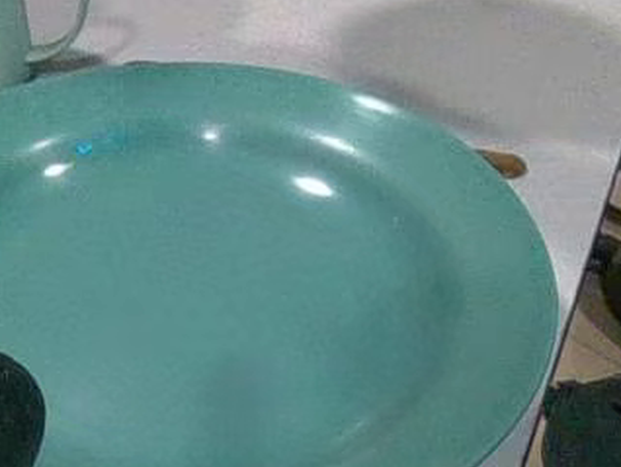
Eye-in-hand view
closer to camera (pixel column 202, row 368 vs pixel column 510, row 133): pixel column 202, row 368
pixel column 557, row 45 z-depth (cm): 44.5
pixel column 209, row 382 camera depth (cm): 22.8
depth at pixel column 110, row 106 (cm): 31.5
3D dist pixel column 539, row 313 to pixel column 202, row 368 (cm): 9.8
pixel column 539, row 313 distance from lens (cm): 22.8
